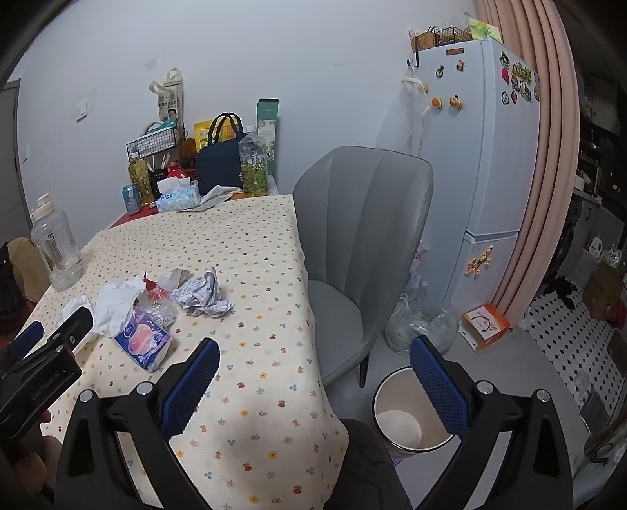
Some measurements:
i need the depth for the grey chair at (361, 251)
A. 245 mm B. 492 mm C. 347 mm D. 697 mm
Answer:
D
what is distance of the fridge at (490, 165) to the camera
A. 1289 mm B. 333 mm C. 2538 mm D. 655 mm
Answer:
D
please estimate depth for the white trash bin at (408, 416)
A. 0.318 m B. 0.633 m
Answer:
B
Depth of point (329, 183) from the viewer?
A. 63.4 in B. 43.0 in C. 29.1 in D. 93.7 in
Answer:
C
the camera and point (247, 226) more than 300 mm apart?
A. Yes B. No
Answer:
A
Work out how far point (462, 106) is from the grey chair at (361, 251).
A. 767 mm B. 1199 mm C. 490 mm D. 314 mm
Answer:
A
